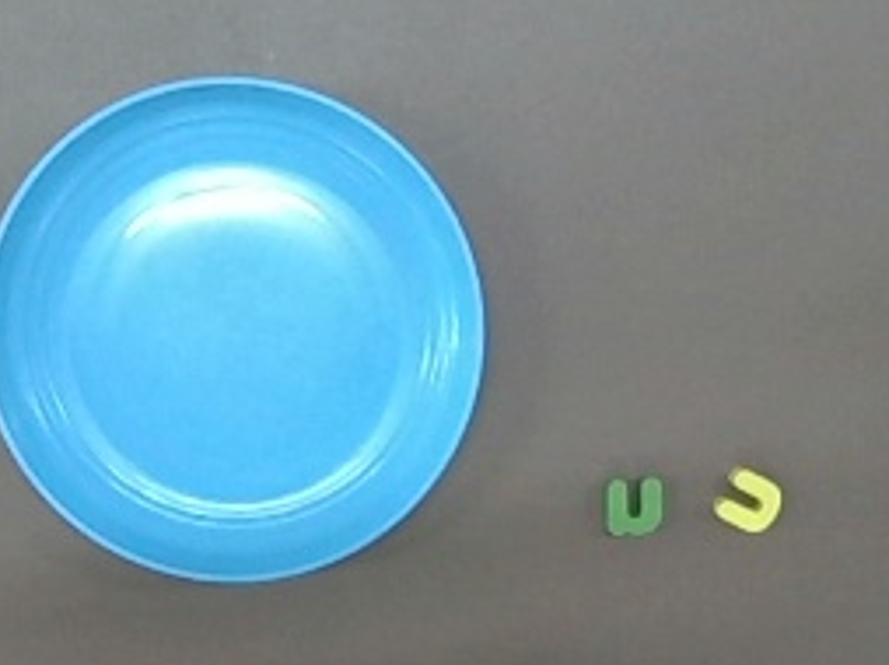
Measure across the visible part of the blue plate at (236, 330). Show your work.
Actual size ≈ 19.6 cm
Edge pixels: (232, 78), (232, 579)
Size in the image = 579 − 78 = 501 px
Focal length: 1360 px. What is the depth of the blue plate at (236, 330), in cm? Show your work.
Depth = focal length × actual size / size in the image = 1360 × 19.6 / 501 = 53.2 cm
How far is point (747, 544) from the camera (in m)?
0.578
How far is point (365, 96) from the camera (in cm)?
54.1
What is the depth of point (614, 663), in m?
0.584
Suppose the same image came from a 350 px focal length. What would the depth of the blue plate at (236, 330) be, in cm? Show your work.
Depth = focal length × actual size / size in the image = 350 × 19.6 / 501 = 13.7 cm
